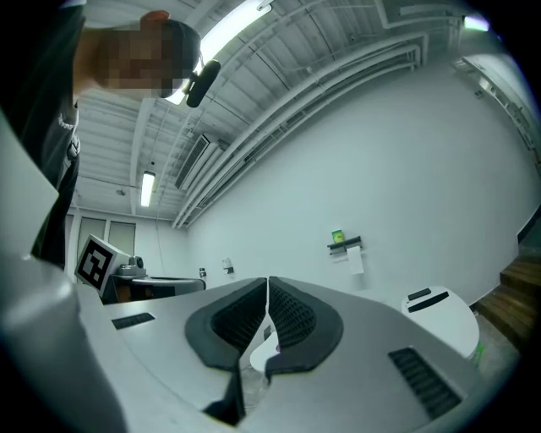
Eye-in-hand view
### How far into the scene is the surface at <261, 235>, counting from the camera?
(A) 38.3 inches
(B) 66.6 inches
B

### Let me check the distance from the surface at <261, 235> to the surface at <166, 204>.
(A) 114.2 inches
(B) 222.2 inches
A

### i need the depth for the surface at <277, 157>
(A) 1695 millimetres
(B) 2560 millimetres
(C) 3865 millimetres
A

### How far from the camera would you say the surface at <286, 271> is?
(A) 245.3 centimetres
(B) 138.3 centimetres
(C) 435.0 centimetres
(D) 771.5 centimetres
B

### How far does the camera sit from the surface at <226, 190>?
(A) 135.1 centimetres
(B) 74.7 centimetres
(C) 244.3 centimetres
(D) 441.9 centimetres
C

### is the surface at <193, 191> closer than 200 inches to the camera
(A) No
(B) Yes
B

